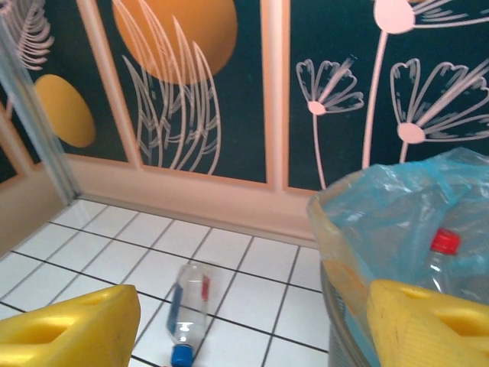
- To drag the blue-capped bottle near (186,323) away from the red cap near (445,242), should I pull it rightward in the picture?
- no
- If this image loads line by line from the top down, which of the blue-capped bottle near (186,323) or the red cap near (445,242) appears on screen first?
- the red cap
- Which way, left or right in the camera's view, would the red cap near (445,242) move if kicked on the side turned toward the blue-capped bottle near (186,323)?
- right
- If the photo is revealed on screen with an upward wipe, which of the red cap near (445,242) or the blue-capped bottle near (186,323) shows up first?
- the blue-capped bottle
